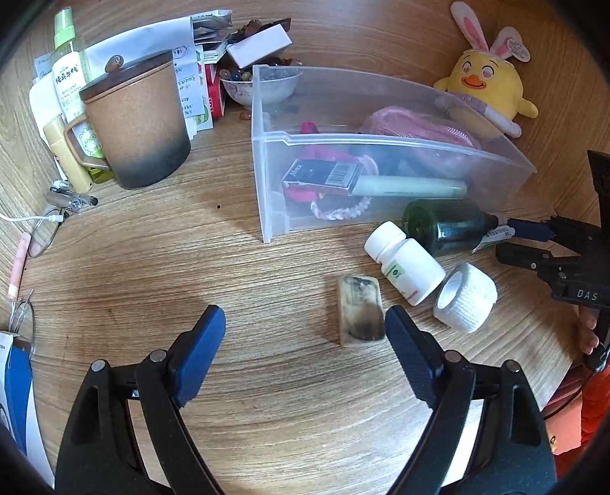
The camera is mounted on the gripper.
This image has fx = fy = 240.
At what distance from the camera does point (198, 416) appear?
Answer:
0.088 m
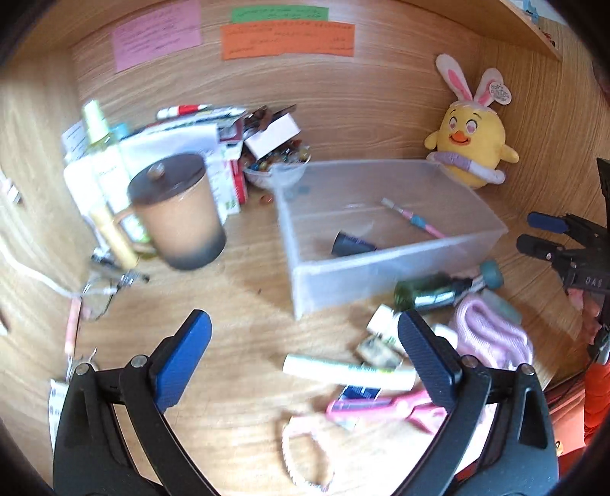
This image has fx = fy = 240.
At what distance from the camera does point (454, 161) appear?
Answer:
0.330 m
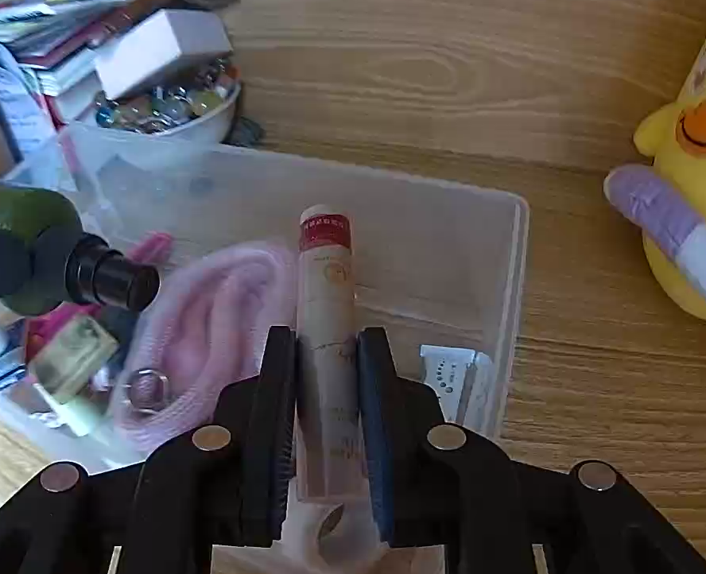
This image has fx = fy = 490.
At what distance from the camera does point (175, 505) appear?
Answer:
0.065 m
